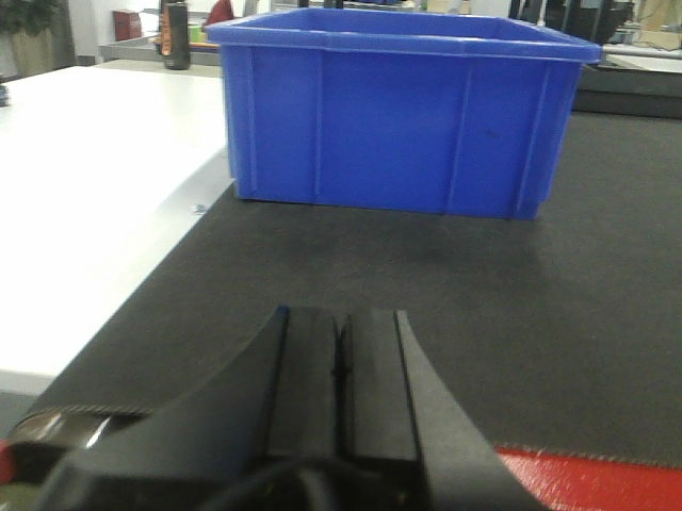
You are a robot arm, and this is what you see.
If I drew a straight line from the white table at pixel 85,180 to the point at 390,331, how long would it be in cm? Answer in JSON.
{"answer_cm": 66.1}

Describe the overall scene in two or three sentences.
A large blue plastic bin sits on a dark, matte surface, with a bright white surface to the left. A dark gripper reaches in from the bottom of the view, near a red strip along the edge of the dark surface. Various blurry items and equipment fill the background.

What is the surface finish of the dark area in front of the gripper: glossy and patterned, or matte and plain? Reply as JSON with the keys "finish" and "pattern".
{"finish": "matte", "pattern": "plain"}

